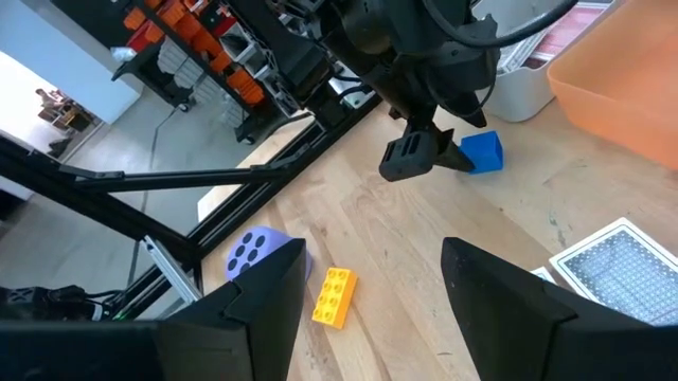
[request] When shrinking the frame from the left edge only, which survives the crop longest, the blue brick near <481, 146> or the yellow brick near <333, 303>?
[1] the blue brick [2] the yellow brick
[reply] 1
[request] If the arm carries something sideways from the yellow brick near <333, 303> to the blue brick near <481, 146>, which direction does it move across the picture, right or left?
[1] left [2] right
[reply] 2
